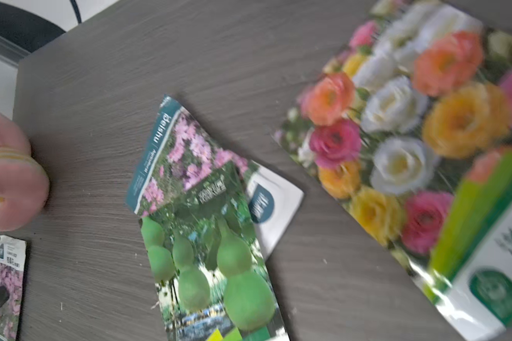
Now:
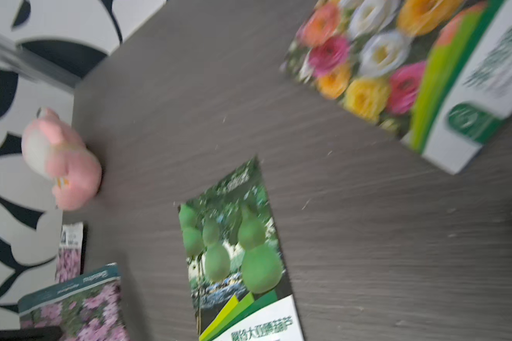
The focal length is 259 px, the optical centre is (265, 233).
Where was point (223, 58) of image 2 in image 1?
[206, 92]
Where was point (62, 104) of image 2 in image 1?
[1, 81]
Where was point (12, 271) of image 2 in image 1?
out of view
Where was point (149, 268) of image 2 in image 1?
[104, 321]
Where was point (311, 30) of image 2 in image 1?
[316, 101]
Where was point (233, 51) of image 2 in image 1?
[218, 88]
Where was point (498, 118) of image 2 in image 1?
out of view
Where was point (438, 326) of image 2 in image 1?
out of view
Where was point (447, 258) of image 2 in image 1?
out of view
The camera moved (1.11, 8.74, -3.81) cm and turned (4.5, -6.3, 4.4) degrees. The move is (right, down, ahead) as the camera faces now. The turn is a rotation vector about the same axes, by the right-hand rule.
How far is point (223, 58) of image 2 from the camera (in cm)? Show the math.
Match in image 1: (206, 92)
Lens distortion: small, but non-square pixels can throw off triangulation
Depth by eye ≈ 29.9 cm
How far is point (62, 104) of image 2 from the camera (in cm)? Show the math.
Match in image 1: (1, 81)
Lens distortion: small, but non-square pixels can throw off triangulation
Depth by eye ≈ 60.6 cm
